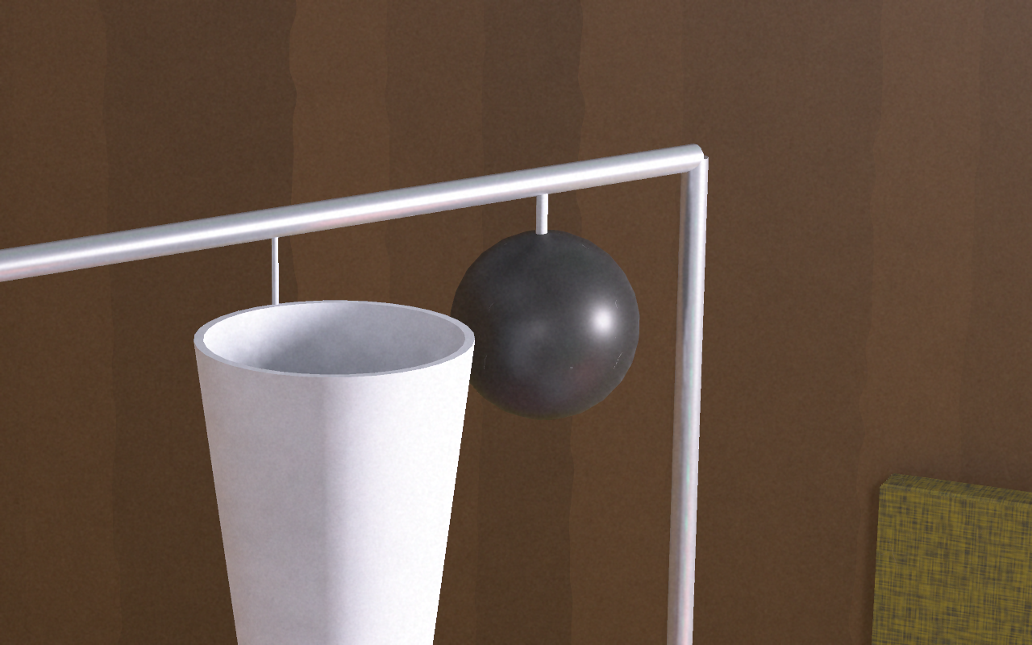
The camera is separated from the cup at (334, 465) by eighty-five centimetres.
Measured from the camera, the closer of point (505, 355) and point (197, 447) is point (505, 355).
The z-distance from the camera to the ball at (547, 324) is ninety-five centimetres.
